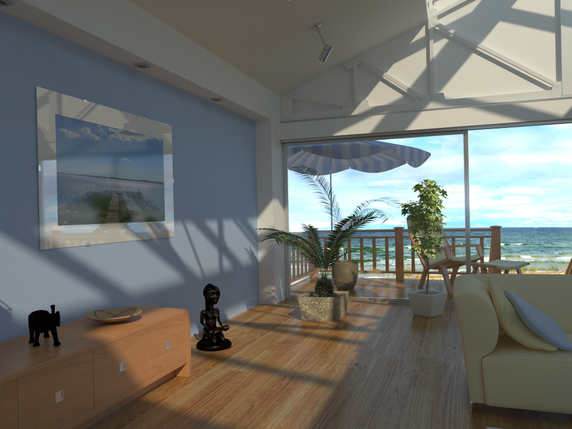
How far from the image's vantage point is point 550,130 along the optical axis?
11098 mm

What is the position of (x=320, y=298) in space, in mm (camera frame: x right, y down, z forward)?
(346, 828, 4911)

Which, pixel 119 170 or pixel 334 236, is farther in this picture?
pixel 334 236

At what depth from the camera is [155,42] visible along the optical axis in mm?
3631

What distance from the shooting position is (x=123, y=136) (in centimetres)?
356

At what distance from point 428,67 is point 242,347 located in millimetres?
3770

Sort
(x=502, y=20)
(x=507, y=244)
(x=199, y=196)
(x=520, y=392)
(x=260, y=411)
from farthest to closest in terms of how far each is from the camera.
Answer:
1. (x=507, y=244)
2. (x=502, y=20)
3. (x=199, y=196)
4. (x=260, y=411)
5. (x=520, y=392)

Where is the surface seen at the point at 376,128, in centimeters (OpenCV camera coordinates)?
(105, -101, 577)

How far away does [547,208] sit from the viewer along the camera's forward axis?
11.1 meters

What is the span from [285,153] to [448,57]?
2.20 metres

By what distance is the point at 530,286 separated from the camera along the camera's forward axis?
3138 millimetres

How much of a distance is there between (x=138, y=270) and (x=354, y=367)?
173 centimetres

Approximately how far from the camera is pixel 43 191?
2.86 metres

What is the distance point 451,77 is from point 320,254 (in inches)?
99.6

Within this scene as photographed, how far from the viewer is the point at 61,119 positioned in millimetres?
3011

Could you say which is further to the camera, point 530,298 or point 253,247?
point 253,247

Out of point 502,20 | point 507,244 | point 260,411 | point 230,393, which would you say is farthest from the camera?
point 507,244

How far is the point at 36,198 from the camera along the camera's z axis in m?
2.83

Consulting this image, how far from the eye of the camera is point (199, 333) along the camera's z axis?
4541mm

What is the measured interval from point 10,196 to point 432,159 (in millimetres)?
4408

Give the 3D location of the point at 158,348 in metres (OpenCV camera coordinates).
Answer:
(-0.78, 0.82, 3.01)

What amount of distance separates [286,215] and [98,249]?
3.22 metres

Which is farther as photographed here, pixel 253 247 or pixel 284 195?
pixel 284 195
